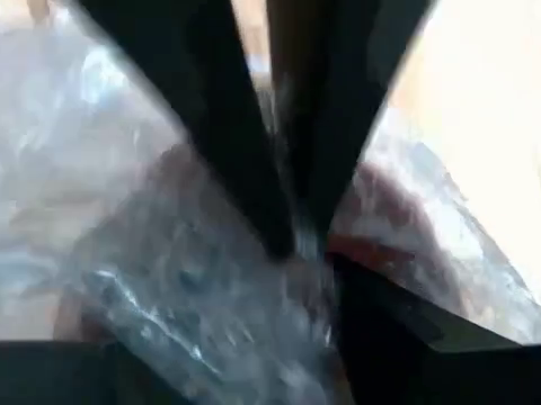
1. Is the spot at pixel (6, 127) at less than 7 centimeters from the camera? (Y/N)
N.
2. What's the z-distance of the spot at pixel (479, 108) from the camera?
20.4 centimeters.
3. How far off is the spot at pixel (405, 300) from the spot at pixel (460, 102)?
It comes to 16.5 centimeters.
